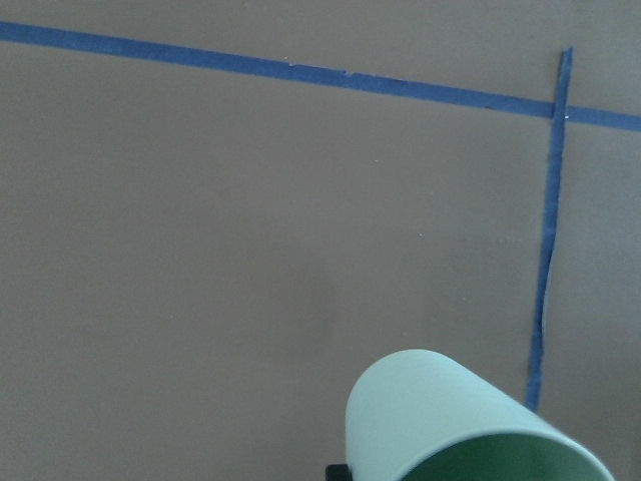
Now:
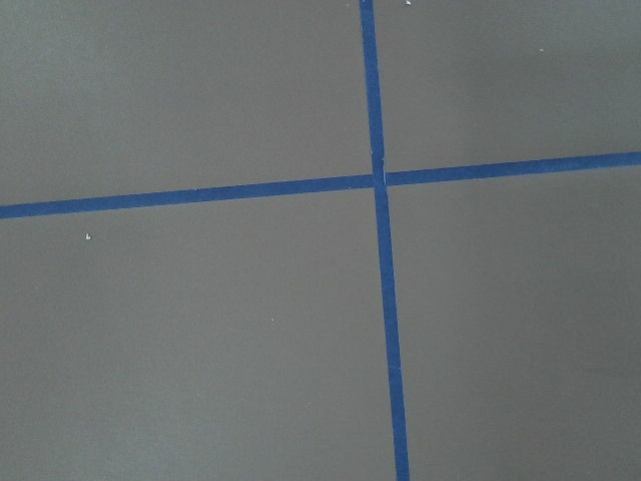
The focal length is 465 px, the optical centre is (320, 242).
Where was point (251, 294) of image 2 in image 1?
out of view
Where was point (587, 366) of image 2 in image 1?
[93, 329]
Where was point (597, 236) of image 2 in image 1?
[136, 155]
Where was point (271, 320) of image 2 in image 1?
out of view
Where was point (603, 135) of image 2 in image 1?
[167, 23]
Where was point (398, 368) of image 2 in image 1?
out of view
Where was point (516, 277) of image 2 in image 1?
[11, 188]
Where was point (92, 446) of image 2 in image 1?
out of view
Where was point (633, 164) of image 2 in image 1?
[201, 70]
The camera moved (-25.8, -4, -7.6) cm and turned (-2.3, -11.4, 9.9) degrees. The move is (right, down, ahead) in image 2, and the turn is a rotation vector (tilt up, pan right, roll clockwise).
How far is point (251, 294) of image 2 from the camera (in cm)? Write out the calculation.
Match in image 1: out of view, so can't triangulate
Depth by eye: about 35.2 cm
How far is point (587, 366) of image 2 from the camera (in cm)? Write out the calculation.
Match in image 1: (93, 329)
Lens distortion: small
With the camera's turn undone = (93, 329) rotated by (2.3, 11.4, -9.9) degrees = (214, 332)
Parallax in x = 214 - 587 = -373 px
Pixels from centre = 214 - 320 = -106 px
Depth = (focal length * move right - pixels from centre * move ahead) / parallax = (465 * (-25.8) - (-106) * (-7.6)) / (-373) = (-11997 - 805.6) / (-373) = -12802.6 / (-373) = 34.3 cm
